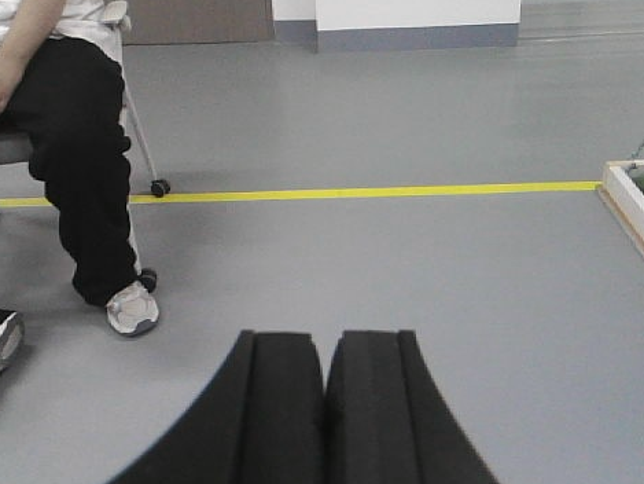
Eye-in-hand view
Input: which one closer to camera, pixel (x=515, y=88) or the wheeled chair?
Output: The wheeled chair.
